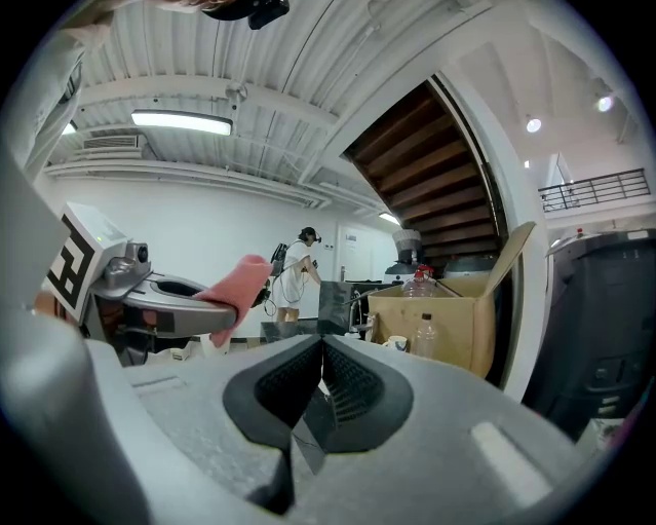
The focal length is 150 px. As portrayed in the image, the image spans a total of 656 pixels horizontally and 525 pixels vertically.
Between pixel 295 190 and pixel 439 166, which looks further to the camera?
pixel 295 190

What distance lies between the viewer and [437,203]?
1.703 m

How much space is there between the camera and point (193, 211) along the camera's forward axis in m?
1.972

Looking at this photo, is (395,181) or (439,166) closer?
(439,166)

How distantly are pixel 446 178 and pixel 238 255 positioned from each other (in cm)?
307.6

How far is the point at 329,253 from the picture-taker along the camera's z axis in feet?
10.525

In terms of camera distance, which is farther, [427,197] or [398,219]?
[398,219]

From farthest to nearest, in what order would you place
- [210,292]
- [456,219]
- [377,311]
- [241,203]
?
[241,203], [456,219], [377,311], [210,292]

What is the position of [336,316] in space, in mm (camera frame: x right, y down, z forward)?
(71, 467, 1293)

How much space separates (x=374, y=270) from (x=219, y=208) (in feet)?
11.451

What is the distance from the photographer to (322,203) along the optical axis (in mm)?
2884

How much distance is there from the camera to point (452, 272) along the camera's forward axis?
125.6cm

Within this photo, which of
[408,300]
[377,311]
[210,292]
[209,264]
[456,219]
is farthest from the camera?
[209,264]

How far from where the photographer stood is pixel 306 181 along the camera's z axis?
2.269m

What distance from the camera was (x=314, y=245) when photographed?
3.059 m

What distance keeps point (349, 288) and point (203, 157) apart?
294.5 cm

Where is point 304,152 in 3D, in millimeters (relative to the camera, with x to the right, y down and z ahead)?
(-335, -1587, 1949)

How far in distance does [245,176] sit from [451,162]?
2660mm

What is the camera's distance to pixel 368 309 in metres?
1.147

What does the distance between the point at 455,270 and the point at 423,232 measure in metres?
1.129

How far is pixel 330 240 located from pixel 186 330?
318.8cm

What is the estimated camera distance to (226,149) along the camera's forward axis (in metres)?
1.749

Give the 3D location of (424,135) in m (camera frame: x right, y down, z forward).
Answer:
(0.973, -1.268, 1.146)
